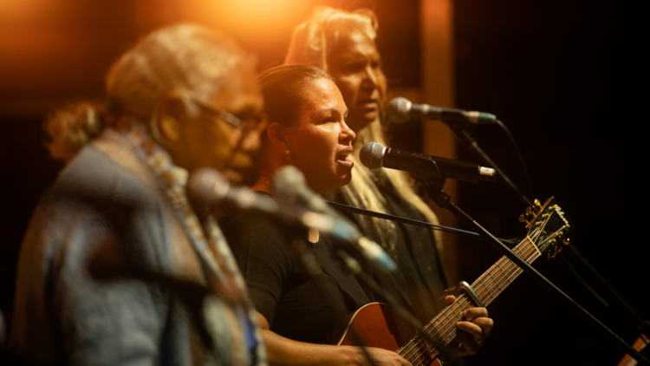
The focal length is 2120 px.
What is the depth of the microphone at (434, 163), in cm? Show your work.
Edges: (360, 150), (494, 181)
Real span parallel to the image plane ~ 27.0 cm
Span in the image = sqrt((494 - 360)**2 + (181 - 150)**2) = 138 px
Depth = focal length * real span / span in the image = 2120 * 27.0 / 138 = 414.8 cm
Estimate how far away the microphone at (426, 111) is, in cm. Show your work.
Edges: (386, 113), (495, 115)
Real span parallel to the image plane ~ 22.0 cm
Span in the image = sqrt((495 - 386)**2 + (115 - 113)**2) = 109 px
Depth = focal length * real span / span in the image = 2120 * 22.0 / 109 = 427.9 cm
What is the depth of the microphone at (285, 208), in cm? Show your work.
Edges: (186, 187), (396, 266)
Real span parallel to the image plane ~ 41.7 cm
Span in the image = sqrt((396 - 186)**2 + (266 - 187)**2) = 224 px
Depth = focal length * real span / span in the image = 2120 * 41.7 / 224 = 394.7 cm
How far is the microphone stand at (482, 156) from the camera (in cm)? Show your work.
Edges: (449, 123), (530, 204)
Real span parallel to the image plane ~ 23.7 cm
Span in the image = sqrt((530 - 449)**2 + (204 - 123)**2) = 115 px
Depth = focal length * real span / span in the image = 2120 * 23.7 / 115 = 436.9 cm
